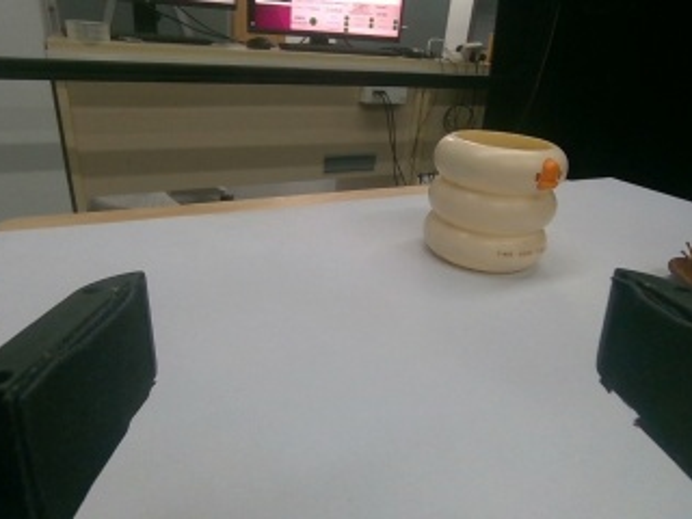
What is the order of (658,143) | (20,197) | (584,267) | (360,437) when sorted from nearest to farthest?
1. (360,437)
2. (584,267)
3. (20,197)
4. (658,143)

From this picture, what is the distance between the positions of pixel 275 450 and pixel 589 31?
1.662m

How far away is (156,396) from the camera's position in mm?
224

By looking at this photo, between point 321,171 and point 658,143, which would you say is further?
point 321,171

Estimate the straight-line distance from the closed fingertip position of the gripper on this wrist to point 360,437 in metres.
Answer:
0.123

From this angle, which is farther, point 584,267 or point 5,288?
point 584,267

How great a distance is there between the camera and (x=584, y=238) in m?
0.477

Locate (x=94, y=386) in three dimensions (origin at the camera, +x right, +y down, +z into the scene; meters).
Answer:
(-0.038, 0.019, 0.068)

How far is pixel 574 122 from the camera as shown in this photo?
5.108 ft

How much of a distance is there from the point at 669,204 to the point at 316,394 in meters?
0.593

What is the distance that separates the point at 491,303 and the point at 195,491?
236 mm

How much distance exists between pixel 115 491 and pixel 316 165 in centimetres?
154.5

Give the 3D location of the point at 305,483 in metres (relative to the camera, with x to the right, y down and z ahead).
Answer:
(-0.016, 0.090, 0.188)

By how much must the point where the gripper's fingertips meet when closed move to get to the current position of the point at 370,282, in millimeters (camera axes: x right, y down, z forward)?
(14, 10, 241)

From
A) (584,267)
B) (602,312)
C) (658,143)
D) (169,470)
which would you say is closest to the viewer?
(169,470)

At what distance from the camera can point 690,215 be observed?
0.580 metres

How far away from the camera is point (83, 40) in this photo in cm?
118.4

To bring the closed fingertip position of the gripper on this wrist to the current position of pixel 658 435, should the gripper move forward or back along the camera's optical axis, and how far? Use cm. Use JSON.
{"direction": "back", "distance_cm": 3.5}

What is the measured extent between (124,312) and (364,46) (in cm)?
197.7

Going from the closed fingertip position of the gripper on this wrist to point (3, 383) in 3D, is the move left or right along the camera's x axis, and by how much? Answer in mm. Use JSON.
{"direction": "left", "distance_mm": 47}

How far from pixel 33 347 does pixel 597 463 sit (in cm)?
22.9

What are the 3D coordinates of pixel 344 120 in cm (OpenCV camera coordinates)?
(-0.6, -48.2, 162.5)

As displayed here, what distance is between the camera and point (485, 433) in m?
0.222

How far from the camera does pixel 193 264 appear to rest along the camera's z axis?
0.354m

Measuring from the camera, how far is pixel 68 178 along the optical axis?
127.8 centimetres

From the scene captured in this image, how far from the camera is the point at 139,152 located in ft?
4.510

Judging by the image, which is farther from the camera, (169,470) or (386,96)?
(386,96)
